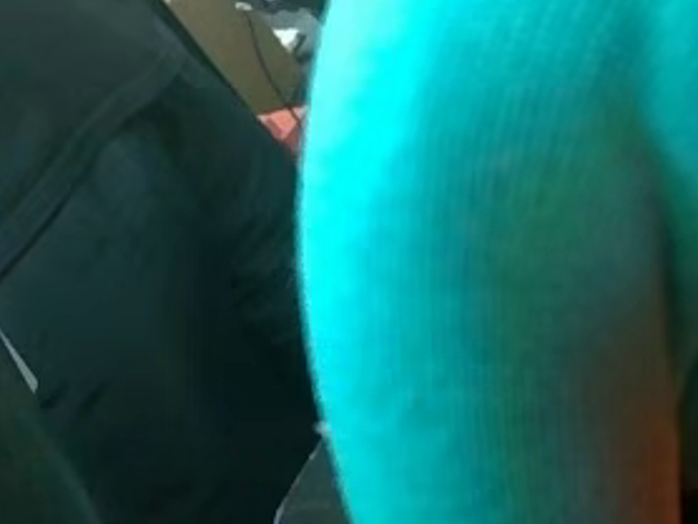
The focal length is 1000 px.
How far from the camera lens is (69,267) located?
521mm

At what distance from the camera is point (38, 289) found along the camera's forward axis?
51.5cm

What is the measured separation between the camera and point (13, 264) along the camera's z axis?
0.511 meters

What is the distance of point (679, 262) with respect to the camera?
5.4 cm

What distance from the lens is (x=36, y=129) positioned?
519 millimetres

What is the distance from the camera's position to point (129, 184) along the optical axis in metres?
0.542

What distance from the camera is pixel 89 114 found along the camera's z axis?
1.750 feet
